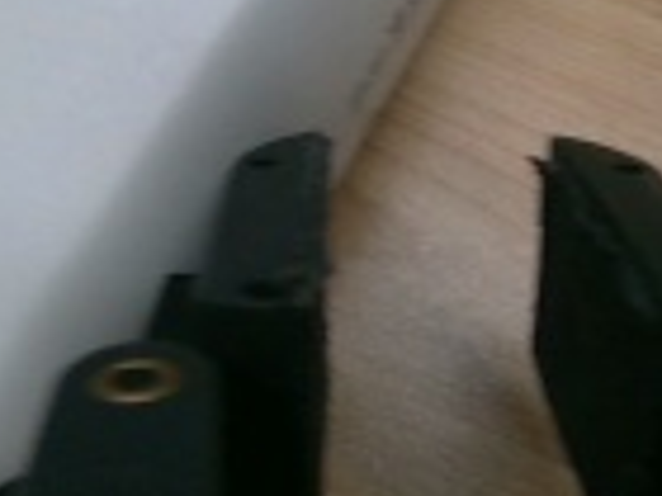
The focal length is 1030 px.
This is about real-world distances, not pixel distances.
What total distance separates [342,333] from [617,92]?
0.164 ft

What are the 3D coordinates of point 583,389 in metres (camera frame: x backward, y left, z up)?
(-0.086, -0.021, -0.012)

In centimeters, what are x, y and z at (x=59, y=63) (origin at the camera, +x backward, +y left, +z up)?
(-8.7, 2.3, 1.6)

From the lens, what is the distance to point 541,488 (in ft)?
0.37

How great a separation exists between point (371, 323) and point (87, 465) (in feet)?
0.21

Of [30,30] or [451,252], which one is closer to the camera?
[30,30]

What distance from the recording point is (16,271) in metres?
0.08

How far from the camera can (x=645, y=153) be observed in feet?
0.43

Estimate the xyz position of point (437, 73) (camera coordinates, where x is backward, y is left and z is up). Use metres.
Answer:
(-0.139, -0.015, 0.024)

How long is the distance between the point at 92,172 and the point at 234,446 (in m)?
0.03

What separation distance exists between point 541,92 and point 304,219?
65mm

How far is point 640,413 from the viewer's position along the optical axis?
0.07 metres

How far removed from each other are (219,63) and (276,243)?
1.9 cm

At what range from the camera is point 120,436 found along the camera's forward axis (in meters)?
0.06

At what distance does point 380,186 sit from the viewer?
13.1 cm

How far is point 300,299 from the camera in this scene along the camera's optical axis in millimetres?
72

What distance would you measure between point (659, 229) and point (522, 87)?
0.06 meters

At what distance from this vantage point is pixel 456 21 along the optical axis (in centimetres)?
14.3

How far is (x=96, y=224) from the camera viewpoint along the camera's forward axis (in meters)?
0.08
